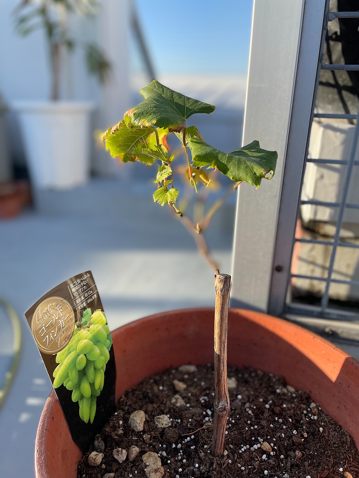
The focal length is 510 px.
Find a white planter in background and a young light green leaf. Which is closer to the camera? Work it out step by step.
White planter in background: at (56, 142), depth: about 150.6 cm
Young light green leaf: at (165, 107), depth: about 48.1 cm
Depths: 48.1 < 150.6
Closer to the camera: young light green leaf
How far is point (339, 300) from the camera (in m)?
0.813
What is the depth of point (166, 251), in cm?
131.0
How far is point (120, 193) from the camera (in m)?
1.539
